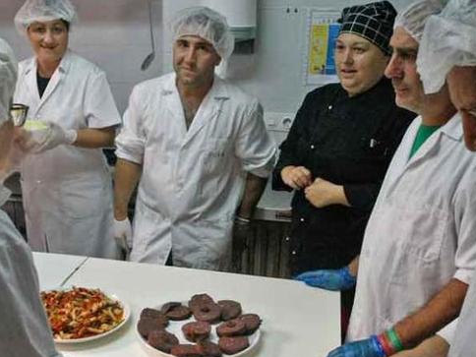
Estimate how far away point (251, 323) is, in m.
1.627
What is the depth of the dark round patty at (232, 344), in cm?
153.6
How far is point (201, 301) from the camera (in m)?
1.756
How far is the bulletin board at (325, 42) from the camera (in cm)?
293.0
